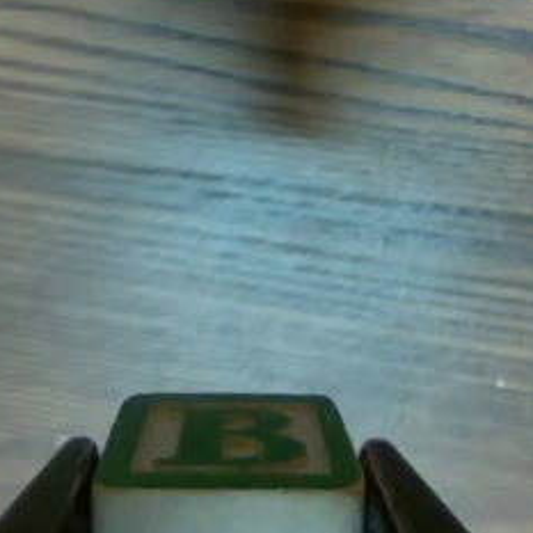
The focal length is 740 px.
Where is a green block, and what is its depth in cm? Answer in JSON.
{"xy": [195, 440], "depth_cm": 8.9}
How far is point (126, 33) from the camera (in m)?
0.129
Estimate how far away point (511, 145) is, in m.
0.130
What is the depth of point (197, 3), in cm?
12.4
